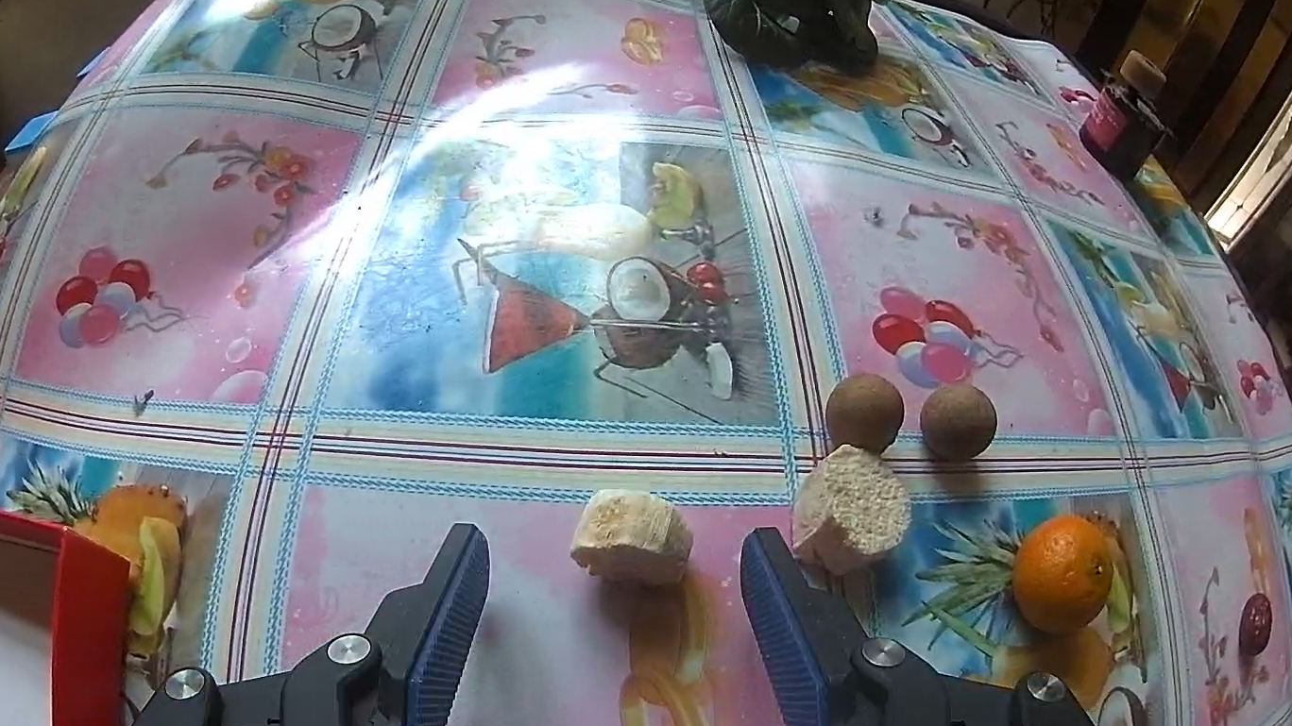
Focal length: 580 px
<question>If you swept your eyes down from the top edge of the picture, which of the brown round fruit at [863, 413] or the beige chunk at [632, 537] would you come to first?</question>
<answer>The brown round fruit</answer>
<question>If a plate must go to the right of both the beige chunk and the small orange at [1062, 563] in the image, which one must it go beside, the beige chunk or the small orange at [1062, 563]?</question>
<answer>The small orange</answer>
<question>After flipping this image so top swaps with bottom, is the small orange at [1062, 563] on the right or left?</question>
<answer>Right</answer>
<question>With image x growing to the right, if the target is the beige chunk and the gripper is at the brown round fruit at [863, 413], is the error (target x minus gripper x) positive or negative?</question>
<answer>Negative</answer>
